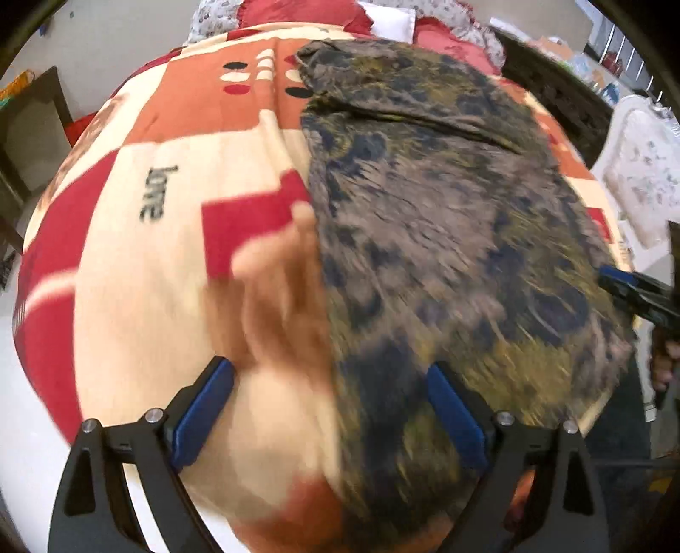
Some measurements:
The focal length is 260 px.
The z-distance from the camera to pixel (313, 226) is 15.1 cm.
The range from the camera to pixel (267, 238) is 14.3 cm.
The actual distance between pixel (388, 122) and pixel (393, 120) is close to 0.9 cm.
Relative to the camera, pixel (219, 340) sits at a depth of 11.1 cm.
In this image, the depth of pixel (393, 120) is roughly 22.2 cm.
In this photo, of pixel (388, 122) and pixel (349, 156), the one closer to the camera is pixel (349, 156).
Along the camera's viewing axis, pixel (278, 86) is 23.3 cm out.
